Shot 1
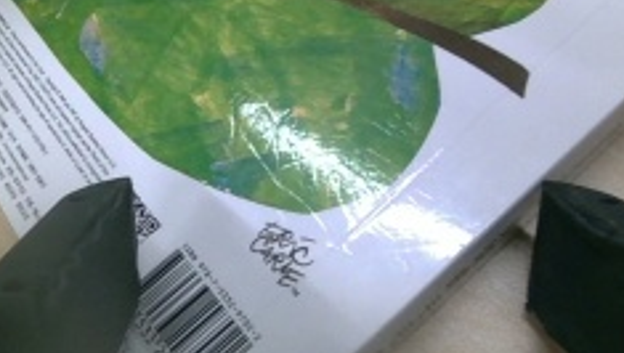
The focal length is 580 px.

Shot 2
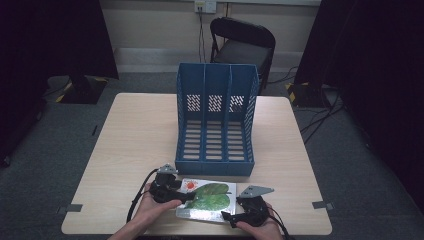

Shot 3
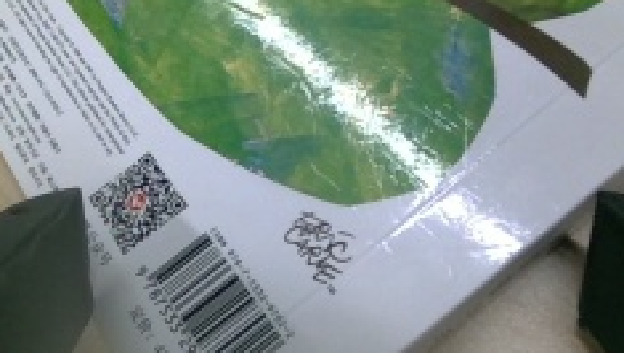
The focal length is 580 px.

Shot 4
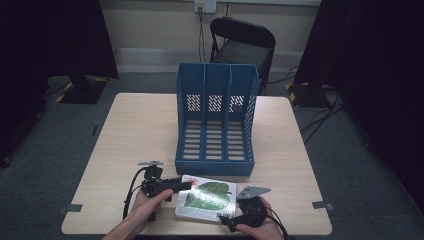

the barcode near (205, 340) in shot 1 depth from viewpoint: 90 millimeters.
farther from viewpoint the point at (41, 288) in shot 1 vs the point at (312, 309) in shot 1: The point at (312, 309) in shot 1.
